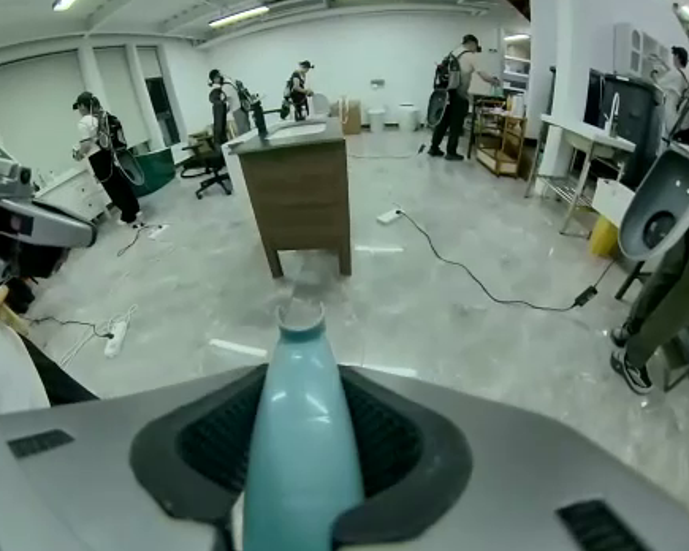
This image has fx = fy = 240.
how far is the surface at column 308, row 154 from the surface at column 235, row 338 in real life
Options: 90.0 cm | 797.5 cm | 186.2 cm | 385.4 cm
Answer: 90.0 cm
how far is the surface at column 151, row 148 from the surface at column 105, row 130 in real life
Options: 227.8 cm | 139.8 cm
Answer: 227.8 cm
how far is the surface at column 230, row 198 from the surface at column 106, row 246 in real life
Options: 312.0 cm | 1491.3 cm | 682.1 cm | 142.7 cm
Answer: 142.7 cm
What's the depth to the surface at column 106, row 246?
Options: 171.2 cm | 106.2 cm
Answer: 171.2 cm
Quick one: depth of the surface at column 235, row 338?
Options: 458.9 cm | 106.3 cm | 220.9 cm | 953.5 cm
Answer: 106.3 cm
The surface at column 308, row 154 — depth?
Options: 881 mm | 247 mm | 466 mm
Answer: 881 mm
